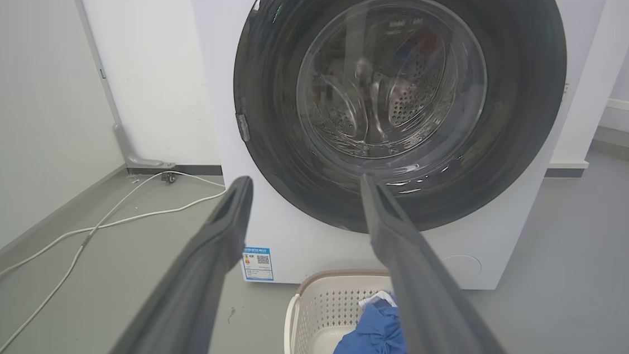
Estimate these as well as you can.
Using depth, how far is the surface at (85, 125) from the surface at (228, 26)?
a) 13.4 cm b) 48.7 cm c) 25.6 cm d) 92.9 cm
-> d)
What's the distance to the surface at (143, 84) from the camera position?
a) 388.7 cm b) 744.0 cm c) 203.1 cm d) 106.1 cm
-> d)
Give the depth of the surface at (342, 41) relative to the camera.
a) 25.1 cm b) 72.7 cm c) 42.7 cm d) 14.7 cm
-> c)
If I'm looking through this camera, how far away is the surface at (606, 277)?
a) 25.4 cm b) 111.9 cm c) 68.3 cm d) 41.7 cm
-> c)
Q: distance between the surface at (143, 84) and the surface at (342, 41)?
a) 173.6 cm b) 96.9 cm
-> b)
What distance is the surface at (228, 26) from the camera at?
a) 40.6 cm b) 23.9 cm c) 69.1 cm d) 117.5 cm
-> a)
